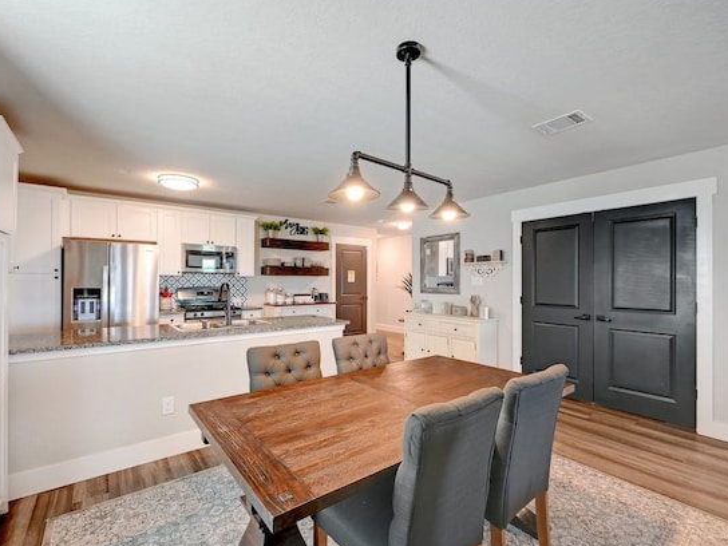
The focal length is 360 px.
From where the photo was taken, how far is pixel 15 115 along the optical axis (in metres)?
2.39

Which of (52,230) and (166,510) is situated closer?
(166,510)

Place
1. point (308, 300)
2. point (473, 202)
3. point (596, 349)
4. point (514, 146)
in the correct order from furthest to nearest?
point (308, 300), point (473, 202), point (596, 349), point (514, 146)

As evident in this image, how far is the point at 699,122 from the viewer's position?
8.78 ft

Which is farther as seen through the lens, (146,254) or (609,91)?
(146,254)

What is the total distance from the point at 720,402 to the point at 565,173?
7.86 ft

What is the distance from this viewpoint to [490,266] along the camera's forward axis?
4.80m

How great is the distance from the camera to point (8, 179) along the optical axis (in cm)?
219

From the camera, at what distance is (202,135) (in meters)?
2.79

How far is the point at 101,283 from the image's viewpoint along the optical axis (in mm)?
4018

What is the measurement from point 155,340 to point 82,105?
5.30 ft

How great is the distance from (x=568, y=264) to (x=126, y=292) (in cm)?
501

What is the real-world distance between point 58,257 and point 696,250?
6.32m

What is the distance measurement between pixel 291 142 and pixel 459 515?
270 centimetres

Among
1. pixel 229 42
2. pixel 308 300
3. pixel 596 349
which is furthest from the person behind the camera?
pixel 308 300

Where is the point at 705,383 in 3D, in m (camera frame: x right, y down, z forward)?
(2.91, 0.94, 3.22)

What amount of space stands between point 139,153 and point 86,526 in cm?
275

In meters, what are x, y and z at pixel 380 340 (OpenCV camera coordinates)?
(0.12, 0.50, 2.67)

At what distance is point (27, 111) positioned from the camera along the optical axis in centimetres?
233

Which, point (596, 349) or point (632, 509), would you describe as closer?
point (632, 509)

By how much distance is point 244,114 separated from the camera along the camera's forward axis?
246 cm

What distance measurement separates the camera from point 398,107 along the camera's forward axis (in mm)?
2379

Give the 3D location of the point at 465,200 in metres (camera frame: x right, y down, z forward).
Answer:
(1.37, -0.99, 5.05)
